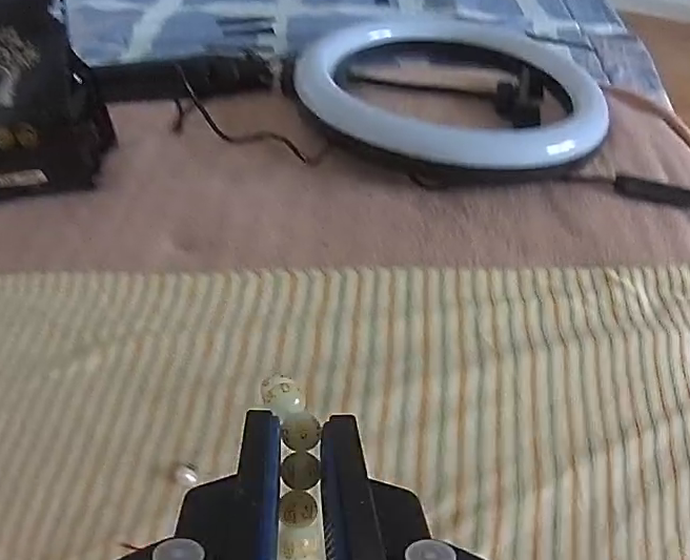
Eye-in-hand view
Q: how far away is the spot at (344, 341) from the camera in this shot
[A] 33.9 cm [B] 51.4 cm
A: [A]
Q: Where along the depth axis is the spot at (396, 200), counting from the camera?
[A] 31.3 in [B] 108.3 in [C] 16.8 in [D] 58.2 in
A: [C]
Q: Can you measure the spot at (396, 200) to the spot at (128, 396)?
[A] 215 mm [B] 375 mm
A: [A]
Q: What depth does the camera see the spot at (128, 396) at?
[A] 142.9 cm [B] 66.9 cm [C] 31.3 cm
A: [C]
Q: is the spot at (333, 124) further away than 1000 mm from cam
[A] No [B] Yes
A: [A]
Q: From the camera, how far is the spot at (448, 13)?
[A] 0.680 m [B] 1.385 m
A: [A]
